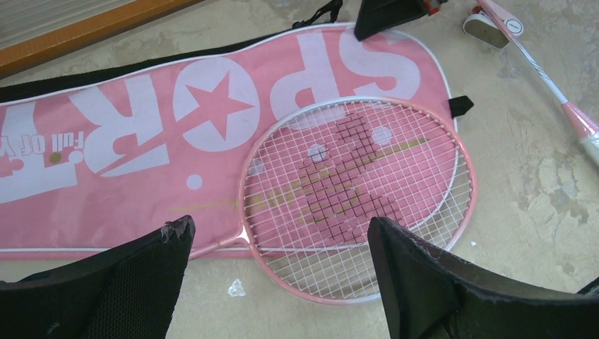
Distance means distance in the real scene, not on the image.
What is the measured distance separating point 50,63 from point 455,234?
0.483 meters

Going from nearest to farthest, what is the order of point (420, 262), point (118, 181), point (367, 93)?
point (420, 262), point (118, 181), point (367, 93)

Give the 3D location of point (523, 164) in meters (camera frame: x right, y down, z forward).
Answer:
(0.258, -0.009, 0.353)

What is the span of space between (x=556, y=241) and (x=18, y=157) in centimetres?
56.9

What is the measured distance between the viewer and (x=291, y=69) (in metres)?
0.348

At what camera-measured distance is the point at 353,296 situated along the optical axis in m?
0.301

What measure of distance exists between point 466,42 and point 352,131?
212 millimetres

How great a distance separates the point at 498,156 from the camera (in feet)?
1.158

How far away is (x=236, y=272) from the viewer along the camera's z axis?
11.73 inches

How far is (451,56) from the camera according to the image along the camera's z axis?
383 millimetres

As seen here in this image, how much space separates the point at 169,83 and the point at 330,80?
0.180m

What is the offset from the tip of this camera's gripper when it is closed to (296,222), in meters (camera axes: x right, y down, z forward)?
(0.000, 0.026, 0.165)

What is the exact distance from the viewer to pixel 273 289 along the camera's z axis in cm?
29.7

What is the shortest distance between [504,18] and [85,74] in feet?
1.645

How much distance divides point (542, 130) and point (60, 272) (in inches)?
18.25

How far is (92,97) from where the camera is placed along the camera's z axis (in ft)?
1.055

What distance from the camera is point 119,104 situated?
0.321m

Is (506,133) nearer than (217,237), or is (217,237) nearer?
(217,237)

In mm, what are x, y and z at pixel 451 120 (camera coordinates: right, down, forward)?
(168, -59, 343)

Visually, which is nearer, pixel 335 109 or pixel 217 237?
pixel 217 237

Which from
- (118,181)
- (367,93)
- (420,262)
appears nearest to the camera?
(420,262)

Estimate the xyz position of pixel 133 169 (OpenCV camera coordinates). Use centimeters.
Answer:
(-17.4, -0.3, 30.8)

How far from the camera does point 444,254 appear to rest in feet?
0.336

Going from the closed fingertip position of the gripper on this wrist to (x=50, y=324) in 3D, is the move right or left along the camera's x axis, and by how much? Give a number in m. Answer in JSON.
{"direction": "left", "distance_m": 0.046}

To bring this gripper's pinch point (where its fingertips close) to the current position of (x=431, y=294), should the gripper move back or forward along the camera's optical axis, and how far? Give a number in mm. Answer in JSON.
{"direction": "back", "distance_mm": 57}

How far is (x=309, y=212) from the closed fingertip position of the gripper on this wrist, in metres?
0.166

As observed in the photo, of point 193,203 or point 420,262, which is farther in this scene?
point 193,203
